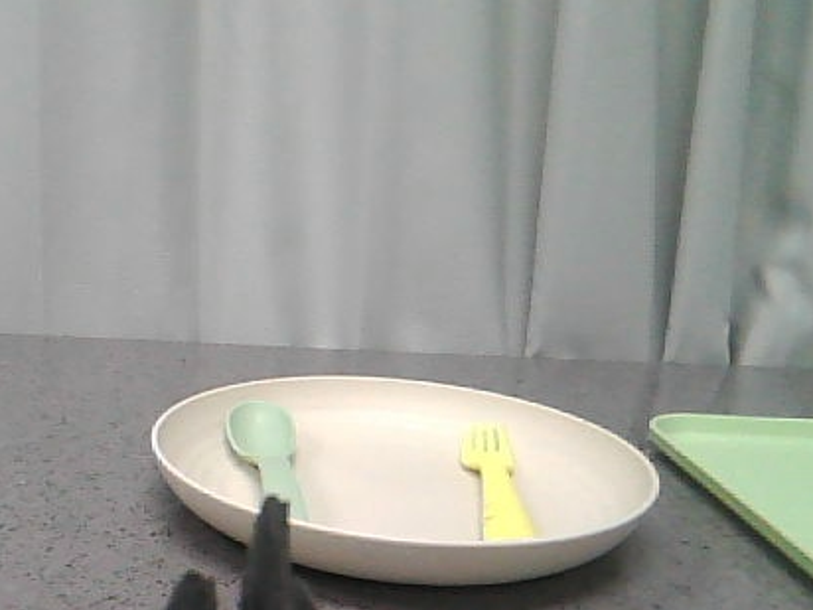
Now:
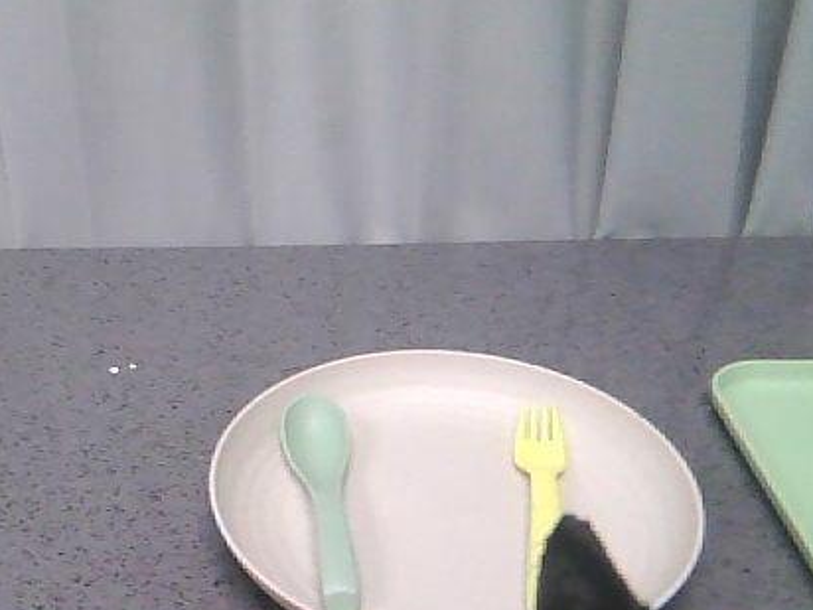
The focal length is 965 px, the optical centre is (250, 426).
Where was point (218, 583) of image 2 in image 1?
[154, 534]
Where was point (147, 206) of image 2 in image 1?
[99, 295]
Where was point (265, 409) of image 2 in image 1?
[212, 405]
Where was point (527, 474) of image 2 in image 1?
[477, 471]
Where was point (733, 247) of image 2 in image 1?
[655, 372]
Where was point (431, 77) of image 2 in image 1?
[374, 193]
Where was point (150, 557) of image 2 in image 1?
[83, 516]
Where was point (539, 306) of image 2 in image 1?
hidden
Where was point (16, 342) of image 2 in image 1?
out of view
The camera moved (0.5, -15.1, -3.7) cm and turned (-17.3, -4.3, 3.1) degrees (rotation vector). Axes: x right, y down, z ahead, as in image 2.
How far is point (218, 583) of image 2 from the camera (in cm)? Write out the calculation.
Match in image 1: (154, 534)
Lens distortion: small
With the camera's turn undone = (154, 534) rotated by (17.3, 4.3, -3.1) degrees = (225, 243)
Disparity in y = 243 − 583 = -340 px
Pixels from centre = 243 − 426 = -183 px
Depth = (focal length × move down − pixels from centre × move ahead) ÷ disparity = (965 × (-15.1) − (-183) × (-3.7)) ÷ (-340) = (-14571.5 − 677.1) ÷ (-340) = -15248.6 ÷ (-340) = 44.8 cm
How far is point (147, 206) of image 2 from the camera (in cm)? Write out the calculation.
Match in image 1: (99, 295)
Lens distortion: small
With the camera's turn undone = (99, 295) rotated by (17.3, 4.3, -3.1) degrees = (147, -14)
Disparity in y = -14 − 206 = -220 px
Pixels from centre = -14 − 426 = -440 px
Depth = (focal length × move down − pixels from centre × move ahead) ÷ disparity = (965 × (-15.1) − (-440) × (-3.7)) ÷ (-220) = (-14571.5 − 1628) ÷ (-220) = -16199.5 ÷ (-220) = 73.6 cm
